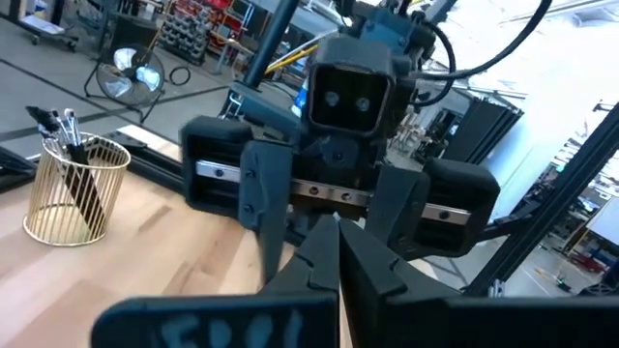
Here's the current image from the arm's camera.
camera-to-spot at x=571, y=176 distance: 49 cm
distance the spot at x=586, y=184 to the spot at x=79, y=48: 432 cm
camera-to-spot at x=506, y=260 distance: 55 cm
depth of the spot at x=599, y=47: 313 cm
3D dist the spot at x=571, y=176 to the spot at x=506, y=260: 17 cm
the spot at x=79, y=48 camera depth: 333 cm
